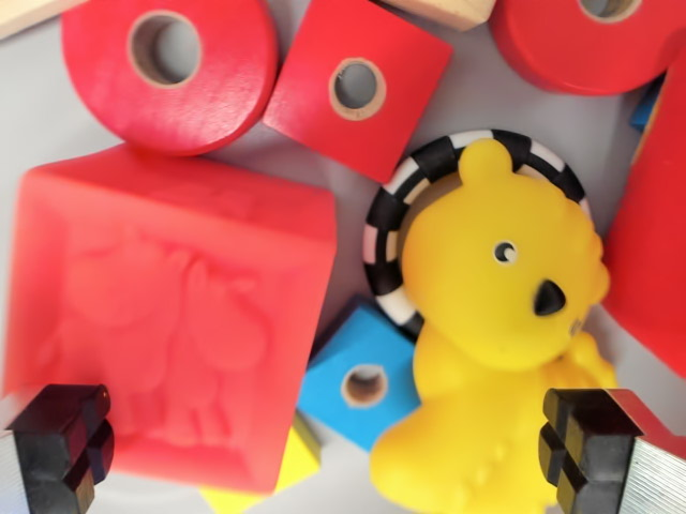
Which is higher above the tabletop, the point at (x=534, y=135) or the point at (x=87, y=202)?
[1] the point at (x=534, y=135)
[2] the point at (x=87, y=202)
[2] the point at (x=87, y=202)

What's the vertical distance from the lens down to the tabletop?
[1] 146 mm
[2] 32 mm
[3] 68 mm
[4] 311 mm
[1] 146 mm

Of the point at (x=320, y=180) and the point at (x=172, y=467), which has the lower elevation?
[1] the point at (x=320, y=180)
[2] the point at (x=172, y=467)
[1] the point at (x=320, y=180)

